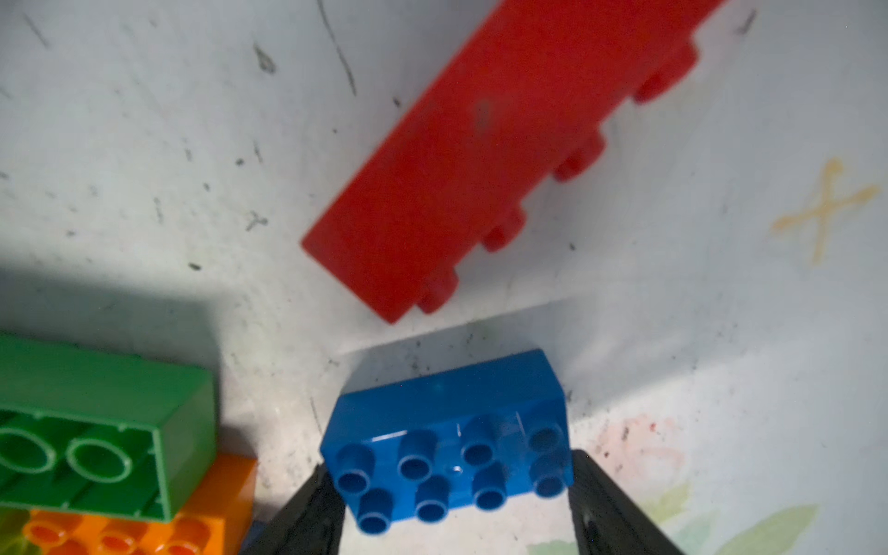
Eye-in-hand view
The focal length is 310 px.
Operator: If the end effector wanted to touch the tilted blue brick located at column 447, row 433, how should it shift along each of its own axes in centimeters? Roughly is fine.
Robot: 0 centimeters left, 2 centimeters up and 1 centimeter back to reach the tilted blue brick located at column 447, row 433.
